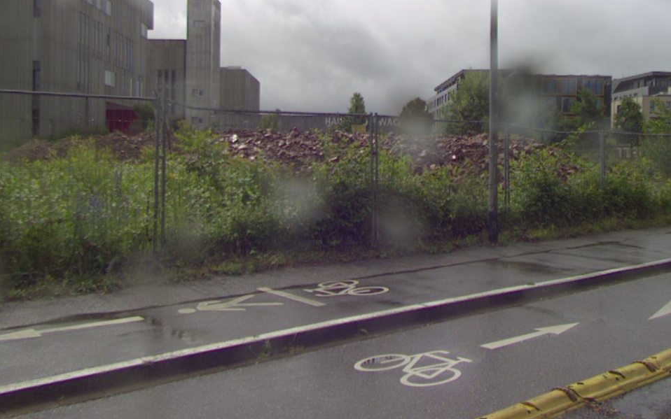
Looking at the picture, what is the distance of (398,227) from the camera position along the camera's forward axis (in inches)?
419

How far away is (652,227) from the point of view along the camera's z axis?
14820 millimetres

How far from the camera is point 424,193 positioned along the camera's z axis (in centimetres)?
1117

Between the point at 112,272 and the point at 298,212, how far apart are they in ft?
9.87

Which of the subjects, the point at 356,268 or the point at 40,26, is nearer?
the point at 356,268

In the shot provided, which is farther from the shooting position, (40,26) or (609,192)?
(40,26)

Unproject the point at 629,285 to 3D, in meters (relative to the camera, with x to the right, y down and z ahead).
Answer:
(3.64, 0.90, 8.81)

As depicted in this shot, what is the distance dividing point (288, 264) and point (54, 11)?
2734 inches

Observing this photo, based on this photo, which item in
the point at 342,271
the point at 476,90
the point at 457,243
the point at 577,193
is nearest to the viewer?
the point at 342,271

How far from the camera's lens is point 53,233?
7.39 m

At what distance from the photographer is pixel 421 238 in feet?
35.3

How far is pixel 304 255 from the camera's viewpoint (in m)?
9.29

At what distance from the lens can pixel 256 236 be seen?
356 inches

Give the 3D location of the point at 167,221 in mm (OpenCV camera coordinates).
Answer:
(-2077, 143, 8540)

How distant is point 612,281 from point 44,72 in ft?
227

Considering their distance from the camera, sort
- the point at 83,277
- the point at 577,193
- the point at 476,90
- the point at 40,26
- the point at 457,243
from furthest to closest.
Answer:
the point at 40,26
the point at 476,90
the point at 577,193
the point at 457,243
the point at 83,277

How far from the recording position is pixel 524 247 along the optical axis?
11225mm

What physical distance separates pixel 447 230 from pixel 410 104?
57431 mm

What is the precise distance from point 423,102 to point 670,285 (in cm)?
5956

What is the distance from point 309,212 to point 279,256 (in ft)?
3.85

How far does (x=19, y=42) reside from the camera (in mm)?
68153

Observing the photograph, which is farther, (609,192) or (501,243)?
(609,192)

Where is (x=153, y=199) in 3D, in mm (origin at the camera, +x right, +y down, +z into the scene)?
(-2388, -134, 9059)
